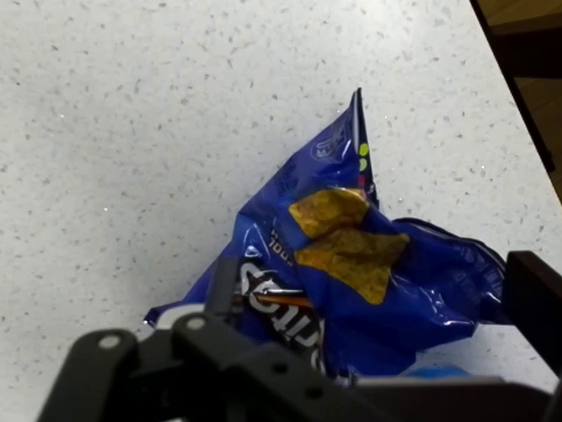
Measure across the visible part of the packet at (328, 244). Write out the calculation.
True span ≈ 10.2 cm
Edges: (272, 178), (417, 351)
Span in pixels = √((417 − 272)² + (351 − 178)²) = 226 px
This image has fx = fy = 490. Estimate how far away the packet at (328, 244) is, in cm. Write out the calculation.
Distance from the camera = focal length × true span / span in pixels = 490 × 10.2 / 226 = 22.1 cm
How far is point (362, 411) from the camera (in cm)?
7.8
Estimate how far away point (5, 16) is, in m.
0.213
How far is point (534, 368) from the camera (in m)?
0.268
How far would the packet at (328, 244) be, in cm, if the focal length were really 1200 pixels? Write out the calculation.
Distance from the camera = focal length × true span / span in pixels = 1200 × 10.2 / 226 = 54.2 cm
